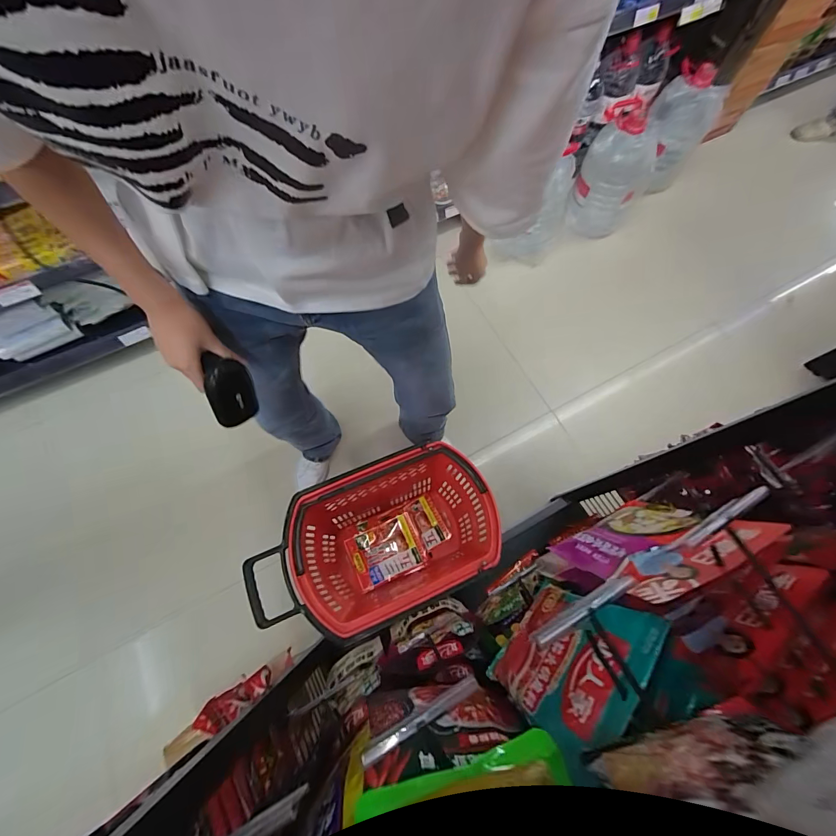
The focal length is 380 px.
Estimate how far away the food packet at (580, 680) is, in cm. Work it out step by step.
Endpoints: (627, 607), (563, 748)
Actual size ~ 18.2 cm
Size in pixels = sqrt((627 - 563)**2 + (748 - 607)**2) = 155 px
Depth = focal length * actual size / size in pixels = 380 * 18.2 / 155 = 44.6 cm
